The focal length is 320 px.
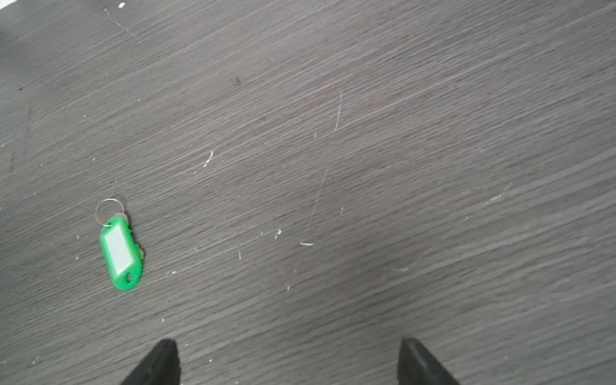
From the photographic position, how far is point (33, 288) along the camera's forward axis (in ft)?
0.701

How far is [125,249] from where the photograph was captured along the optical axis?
20.3cm

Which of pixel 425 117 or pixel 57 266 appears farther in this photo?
pixel 57 266

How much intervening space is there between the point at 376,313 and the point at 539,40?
0.179 m

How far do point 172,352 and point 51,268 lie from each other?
190mm

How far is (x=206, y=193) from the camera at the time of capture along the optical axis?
208 mm

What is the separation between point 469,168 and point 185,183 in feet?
0.575

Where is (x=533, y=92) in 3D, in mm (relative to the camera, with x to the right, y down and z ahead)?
(126, -53, 185)

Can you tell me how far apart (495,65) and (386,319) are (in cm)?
15.3

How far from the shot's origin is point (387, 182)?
0.607ft

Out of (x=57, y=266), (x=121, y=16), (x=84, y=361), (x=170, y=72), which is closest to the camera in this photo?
(x=84, y=361)

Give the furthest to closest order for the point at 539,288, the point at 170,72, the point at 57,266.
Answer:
1. the point at 170,72
2. the point at 57,266
3. the point at 539,288

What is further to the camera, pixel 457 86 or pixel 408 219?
pixel 457 86

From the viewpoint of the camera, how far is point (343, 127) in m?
0.203

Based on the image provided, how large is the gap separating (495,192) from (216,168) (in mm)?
165

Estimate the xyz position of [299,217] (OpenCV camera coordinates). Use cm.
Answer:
(-0.6, 1.4, 18.9)

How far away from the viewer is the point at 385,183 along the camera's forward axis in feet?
0.606

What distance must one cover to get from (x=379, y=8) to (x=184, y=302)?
0.748 feet

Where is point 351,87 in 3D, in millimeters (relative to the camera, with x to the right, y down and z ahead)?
(28, -66, 213)

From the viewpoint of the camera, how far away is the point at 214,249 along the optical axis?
0.194m

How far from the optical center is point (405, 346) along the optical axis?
9.1 cm

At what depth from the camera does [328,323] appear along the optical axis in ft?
0.550

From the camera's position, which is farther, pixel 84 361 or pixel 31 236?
pixel 31 236
